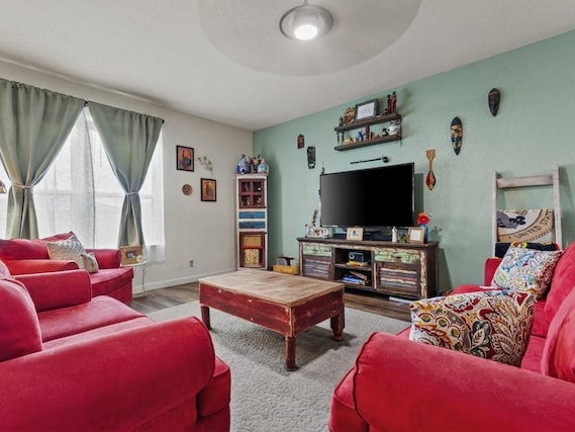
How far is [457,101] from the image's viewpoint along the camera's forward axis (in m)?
3.29

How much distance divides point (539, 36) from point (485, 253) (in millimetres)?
2046

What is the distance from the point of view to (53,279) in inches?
70.1

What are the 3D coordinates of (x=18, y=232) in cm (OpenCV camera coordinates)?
(-259, 16, 274)

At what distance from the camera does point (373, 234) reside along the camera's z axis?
385cm

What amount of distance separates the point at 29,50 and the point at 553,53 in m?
4.74

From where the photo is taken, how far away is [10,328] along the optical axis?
772 mm

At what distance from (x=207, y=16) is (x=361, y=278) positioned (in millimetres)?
3115

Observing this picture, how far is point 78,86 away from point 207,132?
1751 millimetres

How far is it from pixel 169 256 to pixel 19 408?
3.64 meters

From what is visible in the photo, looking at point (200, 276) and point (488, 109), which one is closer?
point (488, 109)

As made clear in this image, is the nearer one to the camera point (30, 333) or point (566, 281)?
point (30, 333)

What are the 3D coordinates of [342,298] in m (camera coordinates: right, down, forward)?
(0.42, 0.64, 2.30)

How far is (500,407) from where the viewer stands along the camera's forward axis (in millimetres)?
643

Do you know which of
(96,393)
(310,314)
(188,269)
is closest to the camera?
(96,393)

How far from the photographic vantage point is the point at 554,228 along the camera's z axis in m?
2.71

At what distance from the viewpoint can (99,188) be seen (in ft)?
11.4

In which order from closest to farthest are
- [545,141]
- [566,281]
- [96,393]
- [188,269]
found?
[96,393], [566,281], [545,141], [188,269]

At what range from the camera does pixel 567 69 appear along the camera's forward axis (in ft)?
8.95

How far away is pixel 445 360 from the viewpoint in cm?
75

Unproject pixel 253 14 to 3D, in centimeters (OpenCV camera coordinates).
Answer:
(-18, -103, 151)

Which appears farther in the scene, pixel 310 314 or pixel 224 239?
pixel 224 239

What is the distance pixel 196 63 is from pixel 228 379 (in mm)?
2919
